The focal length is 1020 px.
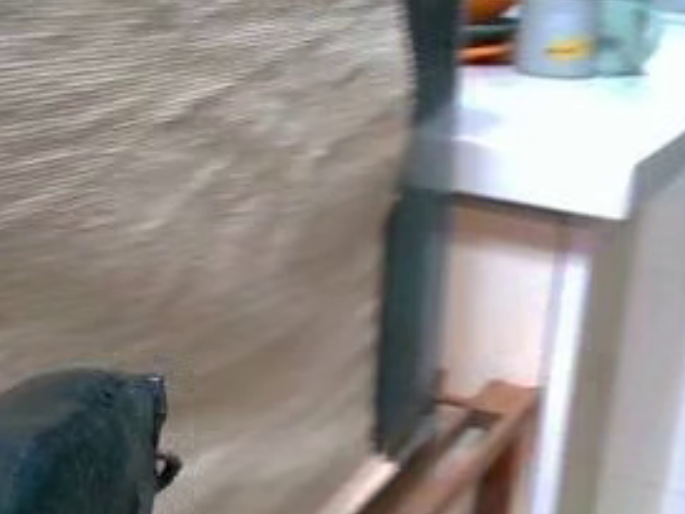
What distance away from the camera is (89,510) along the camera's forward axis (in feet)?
0.26

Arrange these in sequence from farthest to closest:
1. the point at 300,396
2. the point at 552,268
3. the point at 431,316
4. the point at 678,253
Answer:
1. the point at 678,253
2. the point at 552,268
3. the point at 431,316
4. the point at 300,396

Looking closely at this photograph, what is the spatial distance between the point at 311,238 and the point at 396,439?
16.6 cm

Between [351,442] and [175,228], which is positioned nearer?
[175,228]

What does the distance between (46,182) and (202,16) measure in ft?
0.25

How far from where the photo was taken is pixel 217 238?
322 millimetres

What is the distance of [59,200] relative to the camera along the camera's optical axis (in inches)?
10.28

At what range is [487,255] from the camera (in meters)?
0.65

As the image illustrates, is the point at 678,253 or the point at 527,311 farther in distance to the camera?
the point at 678,253

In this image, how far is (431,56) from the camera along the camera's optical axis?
449 mm

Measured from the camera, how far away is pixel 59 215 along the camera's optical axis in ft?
0.86

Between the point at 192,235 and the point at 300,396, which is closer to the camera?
the point at 192,235

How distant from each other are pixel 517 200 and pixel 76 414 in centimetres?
55.1

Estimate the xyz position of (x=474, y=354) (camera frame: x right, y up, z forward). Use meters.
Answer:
(0.090, -0.066, 0.670)

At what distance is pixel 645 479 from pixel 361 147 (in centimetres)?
67.4

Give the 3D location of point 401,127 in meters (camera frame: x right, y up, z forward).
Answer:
(0.026, 0.054, 0.423)

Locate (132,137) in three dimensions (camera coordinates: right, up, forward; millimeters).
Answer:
(-57, 32, 281)

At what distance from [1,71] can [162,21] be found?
0.06 meters

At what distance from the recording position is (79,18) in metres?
0.26

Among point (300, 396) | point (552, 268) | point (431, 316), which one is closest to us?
point (300, 396)

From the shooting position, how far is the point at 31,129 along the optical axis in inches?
9.84

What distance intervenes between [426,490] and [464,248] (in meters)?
0.18

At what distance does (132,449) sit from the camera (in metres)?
0.09
